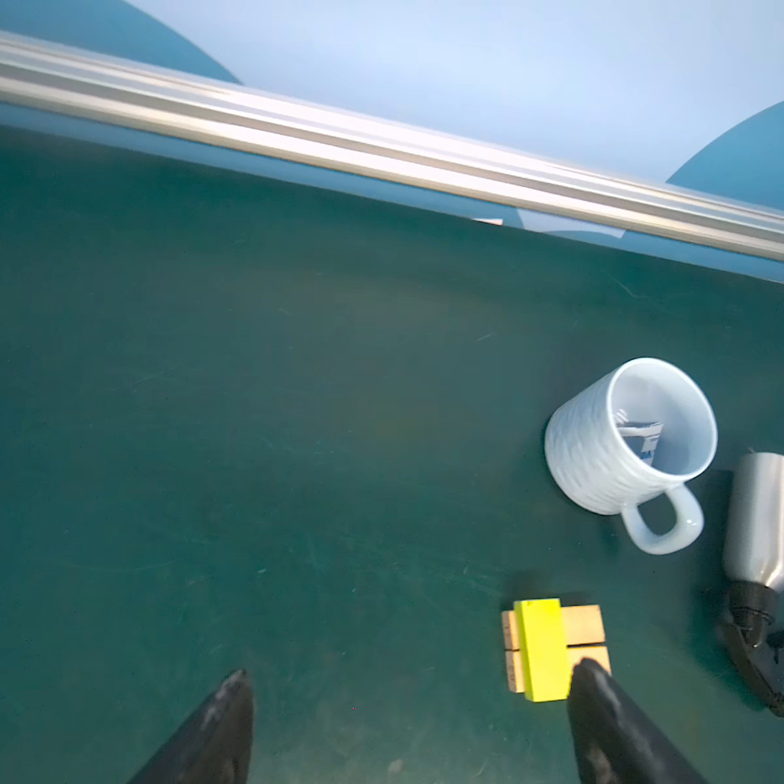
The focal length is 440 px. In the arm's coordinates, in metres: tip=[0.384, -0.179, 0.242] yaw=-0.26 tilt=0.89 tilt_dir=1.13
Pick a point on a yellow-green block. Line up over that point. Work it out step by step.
Yellow-green block: at (542, 632)
Spot straight below the gripper: (334, 652)
Gap right in the picture ≈ 0.141 m
Gap up in the picture ≈ 0.010 m
Picture right, in the arm's axes = (cos(yaw), sin(yaw)) = (cos(-0.26), sin(-0.26)) = (0.966, -0.257)
Picture up, in the arm's axes = (-sin(yaw), cos(yaw)) = (0.257, 0.966)
Move = gap right × picture right + gap up × picture up = 0.141 × (0.966, -0.257) + 0.010 × (0.257, 0.966) = (0.139, -0.027) m
Target = tip + move = (0.384, -0.179) + (0.139, -0.027) = (0.523, -0.206) m
Length of the move = √(0.139² + (-0.027)²) = 0.142 m
Lined up before the move (within 0.02 m)? 0.142 ≥ 0.02, so no
